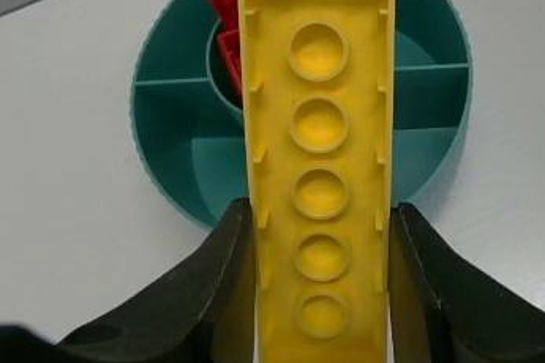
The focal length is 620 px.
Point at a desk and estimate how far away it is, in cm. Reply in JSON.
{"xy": [11, 199], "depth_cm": 36.7}
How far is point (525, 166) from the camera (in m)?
0.330
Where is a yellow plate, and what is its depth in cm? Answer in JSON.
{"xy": [319, 49], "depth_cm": 12.9}
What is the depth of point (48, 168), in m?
0.372
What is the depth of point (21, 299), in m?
0.343
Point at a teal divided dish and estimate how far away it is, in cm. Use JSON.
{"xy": [430, 144], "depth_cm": 31.5}
